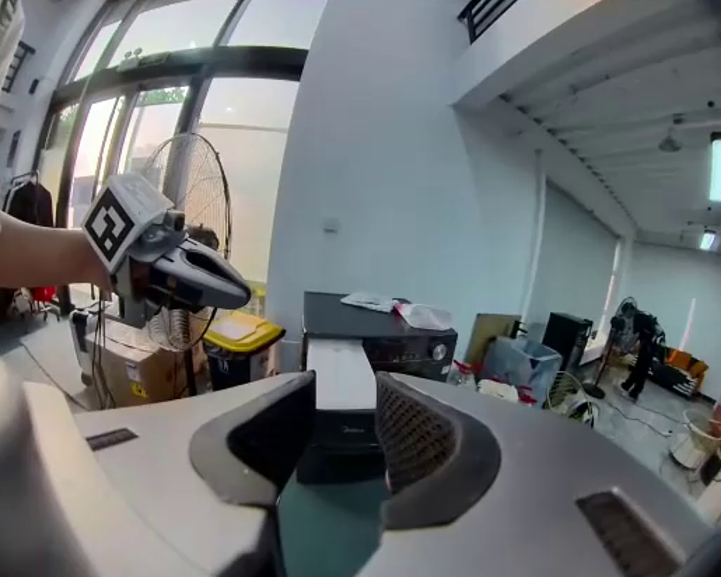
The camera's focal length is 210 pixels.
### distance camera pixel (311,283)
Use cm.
139.9

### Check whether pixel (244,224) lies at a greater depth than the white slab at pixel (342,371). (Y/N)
Y.

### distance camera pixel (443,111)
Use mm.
1293

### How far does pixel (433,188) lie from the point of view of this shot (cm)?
142.3

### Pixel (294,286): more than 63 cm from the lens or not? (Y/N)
Y.

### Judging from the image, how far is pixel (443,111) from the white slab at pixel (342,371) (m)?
1.895

